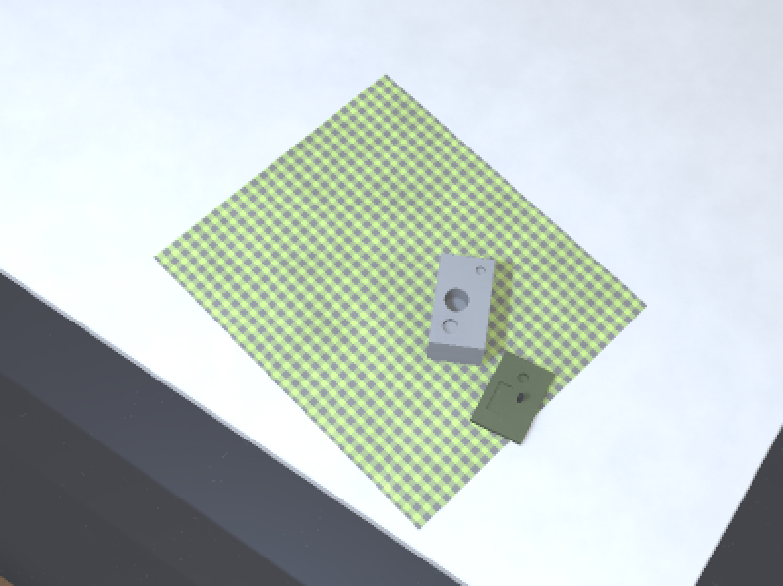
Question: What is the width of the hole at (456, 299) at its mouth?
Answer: Approx. 2.5 cm.

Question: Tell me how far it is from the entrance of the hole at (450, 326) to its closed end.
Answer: Approx. 0.7 cm.

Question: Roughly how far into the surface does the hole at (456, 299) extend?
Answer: Approx. 2.3 cm.

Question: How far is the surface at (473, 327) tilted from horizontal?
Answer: Approx. 0°.

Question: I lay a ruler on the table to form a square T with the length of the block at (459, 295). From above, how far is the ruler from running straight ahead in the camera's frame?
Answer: Approx. 82°.

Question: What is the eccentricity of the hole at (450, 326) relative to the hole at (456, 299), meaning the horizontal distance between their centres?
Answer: Approx. 2.9 cm.

